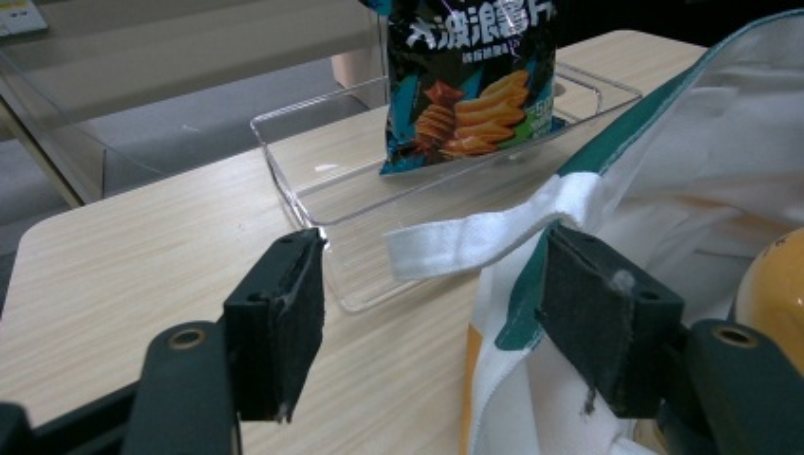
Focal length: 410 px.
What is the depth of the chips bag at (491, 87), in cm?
31.7
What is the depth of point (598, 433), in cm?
18.2
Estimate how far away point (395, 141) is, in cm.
34.5
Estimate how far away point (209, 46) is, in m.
1.313
